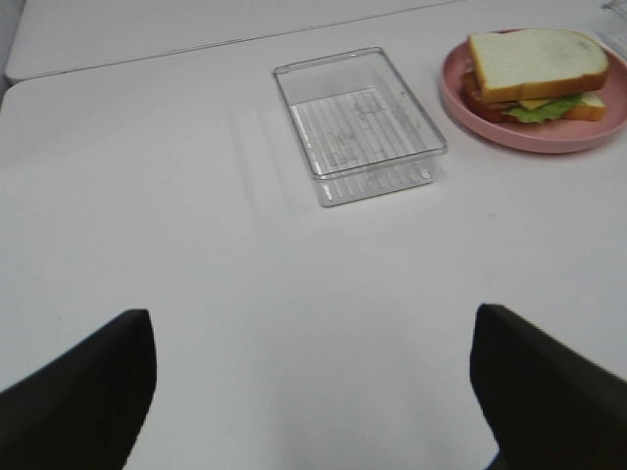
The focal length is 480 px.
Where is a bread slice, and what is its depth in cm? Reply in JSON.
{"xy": [523, 64], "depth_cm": 51.1}
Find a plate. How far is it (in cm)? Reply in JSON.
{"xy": [564, 136], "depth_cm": 51.4}
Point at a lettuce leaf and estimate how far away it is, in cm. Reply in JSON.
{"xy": [550, 112], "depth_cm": 51.2}
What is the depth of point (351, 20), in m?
0.712
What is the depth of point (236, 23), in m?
0.722
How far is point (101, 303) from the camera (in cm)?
41.9
